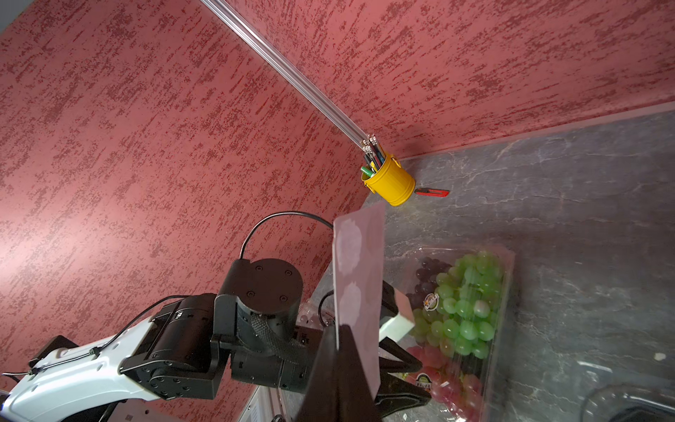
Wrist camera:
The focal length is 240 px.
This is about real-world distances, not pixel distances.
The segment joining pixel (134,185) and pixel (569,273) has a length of 88.0 cm.
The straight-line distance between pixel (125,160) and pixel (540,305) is 87.9 cm.
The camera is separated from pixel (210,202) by 68.4 cm.
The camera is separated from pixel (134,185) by 61.6 cm.
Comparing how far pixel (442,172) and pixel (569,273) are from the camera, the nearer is pixel (569,273).
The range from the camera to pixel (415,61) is 47.3 cm.
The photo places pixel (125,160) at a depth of 60.7 cm.
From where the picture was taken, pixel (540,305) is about 29.5 cm away.
